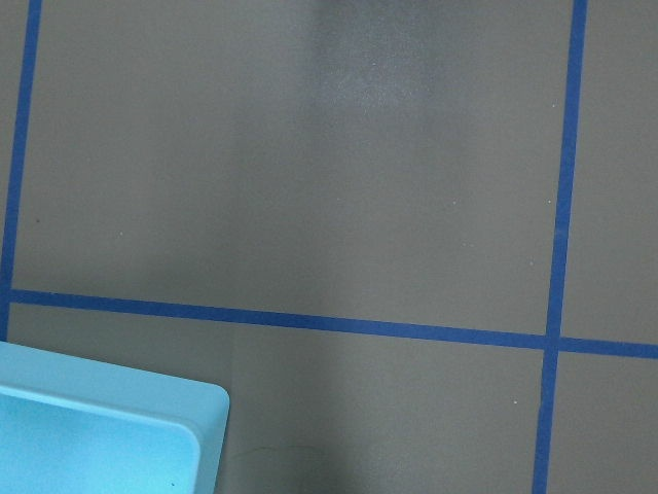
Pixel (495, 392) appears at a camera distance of 340mm.
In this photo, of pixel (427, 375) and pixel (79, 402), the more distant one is pixel (427, 375).
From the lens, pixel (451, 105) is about 342mm away.
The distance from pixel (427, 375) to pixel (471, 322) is 49mm.
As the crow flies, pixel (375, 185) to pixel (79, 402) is 230mm.
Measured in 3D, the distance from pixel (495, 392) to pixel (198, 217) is 249mm.
